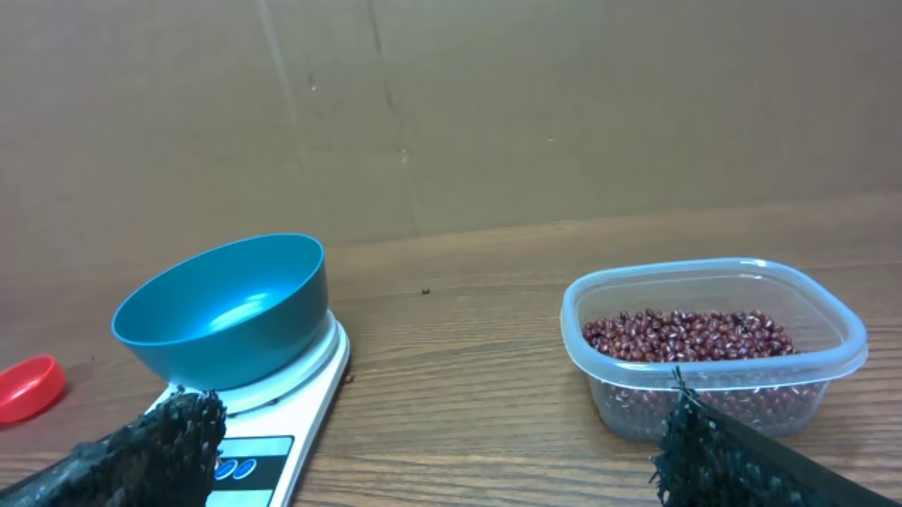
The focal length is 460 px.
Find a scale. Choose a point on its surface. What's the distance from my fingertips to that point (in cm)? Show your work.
Where the fingertips would meet: at (446, 419), depth ~ 9.5 cm
Scale: at (276, 407), depth ~ 34.2 cm
Ahead = object depth - fingertip depth = 34.2 - 9.5 = 24.7 cm
Right of the fingertips ~ -12.8 cm
Down from the fingertips ~ 8.3 cm
Total distance = sqrt(ahead**2 + right**2 + down**2) = sqrt(24.7**2 + (-12.8)**2 + 8.3**2) = 29.0 cm
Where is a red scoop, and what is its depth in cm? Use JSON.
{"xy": [33, 380], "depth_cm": 43.0}
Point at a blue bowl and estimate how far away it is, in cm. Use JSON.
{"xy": [207, 351], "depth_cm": 30.8}
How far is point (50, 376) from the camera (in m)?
0.43
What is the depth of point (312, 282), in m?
0.35
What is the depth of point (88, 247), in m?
0.75
